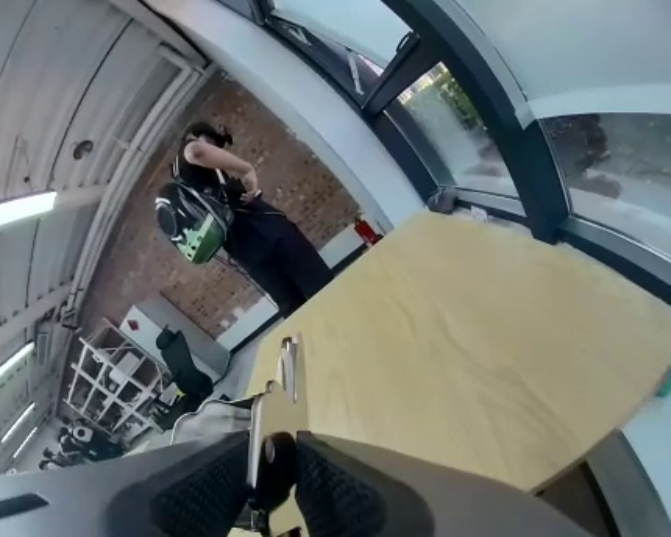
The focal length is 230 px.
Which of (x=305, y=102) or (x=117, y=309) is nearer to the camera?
(x=305, y=102)

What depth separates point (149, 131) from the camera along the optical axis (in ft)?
5.866

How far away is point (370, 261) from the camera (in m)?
0.626

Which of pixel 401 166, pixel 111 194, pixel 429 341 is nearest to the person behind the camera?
pixel 429 341

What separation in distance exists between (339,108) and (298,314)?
1304 millimetres

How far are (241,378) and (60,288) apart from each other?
3296 mm

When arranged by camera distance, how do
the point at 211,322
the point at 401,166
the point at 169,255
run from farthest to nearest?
the point at 211,322 → the point at 169,255 → the point at 401,166

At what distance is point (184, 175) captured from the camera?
3.166 ft

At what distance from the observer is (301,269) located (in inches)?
51.41

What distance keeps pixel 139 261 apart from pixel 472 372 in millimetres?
3550

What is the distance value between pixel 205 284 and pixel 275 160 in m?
1.747

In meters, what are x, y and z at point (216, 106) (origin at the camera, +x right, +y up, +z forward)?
(-1.150, 1.804, 2.157)

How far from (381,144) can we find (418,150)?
0.748 ft

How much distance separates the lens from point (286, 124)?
2.343 m

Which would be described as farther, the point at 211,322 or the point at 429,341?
the point at 211,322

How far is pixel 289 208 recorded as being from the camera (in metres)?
2.595

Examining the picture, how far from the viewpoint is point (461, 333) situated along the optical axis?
279 mm

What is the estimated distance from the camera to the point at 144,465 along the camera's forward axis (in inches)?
1.74

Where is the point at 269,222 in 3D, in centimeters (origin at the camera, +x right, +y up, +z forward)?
(-33.7, 24.9, 121.2)

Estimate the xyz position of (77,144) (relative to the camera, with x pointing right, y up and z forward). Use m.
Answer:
(-1.794, 1.077, 1.049)

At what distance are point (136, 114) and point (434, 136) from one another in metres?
2.838

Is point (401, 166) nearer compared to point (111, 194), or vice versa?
point (401, 166)

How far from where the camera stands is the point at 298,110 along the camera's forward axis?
134.2 cm
